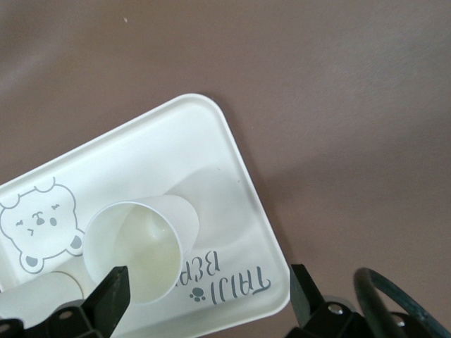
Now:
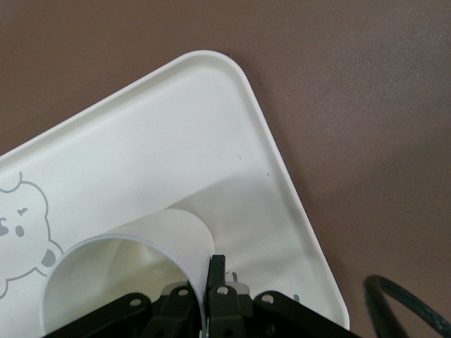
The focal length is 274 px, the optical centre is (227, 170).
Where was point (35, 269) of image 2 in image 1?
[65, 250]
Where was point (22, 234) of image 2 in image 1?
[55, 224]
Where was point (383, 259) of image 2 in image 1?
[318, 241]
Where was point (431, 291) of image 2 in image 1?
[348, 262]
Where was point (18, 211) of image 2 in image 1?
[52, 206]
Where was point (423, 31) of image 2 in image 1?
[343, 84]
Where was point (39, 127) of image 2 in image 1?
[68, 143]
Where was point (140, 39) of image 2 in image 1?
[146, 80]
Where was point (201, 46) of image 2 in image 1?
[191, 91]
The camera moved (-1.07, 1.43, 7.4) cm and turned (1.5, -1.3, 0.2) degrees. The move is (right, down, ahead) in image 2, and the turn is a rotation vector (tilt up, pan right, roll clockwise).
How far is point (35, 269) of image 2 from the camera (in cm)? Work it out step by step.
Same point in image 1: (65, 250)
Lens distortion: small
Without the rotation = (65, 250) rotated by (-1.5, 1.3, -0.2) degrees = (72, 257)
Disparity in x = 72 - 35 = 37 px
Pixels from centre = 72 - 227 = -155 px
Depth = (focal length × move right - pixels from centre × move ahead) / disparity = (274 × (-1.07) - (-155) × 7.4) / 37 = (-293.18 - (-1147)) / 37 = 853.82 / 37 = 23.1 cm
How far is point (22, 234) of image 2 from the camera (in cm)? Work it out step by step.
Same point in image 1: (55, 224)
Lens distortion: small
Without the rotation = (55, 224) rotated by (-1.5, 1.3, -0.2) degrees = (63, 231)
Disparity in x = 63 - 22 = 41 px
Pixels from centre = 63 - 227 = -164 px
Depth = (focal length × move right - pixels from centre × move ahead) / disparity = (274 × (-1.07) - (-164) × 7.4) / 41 = (-293.18 - (-1213.6)) / 41 = 920.42 / 41 = 22.4 cm
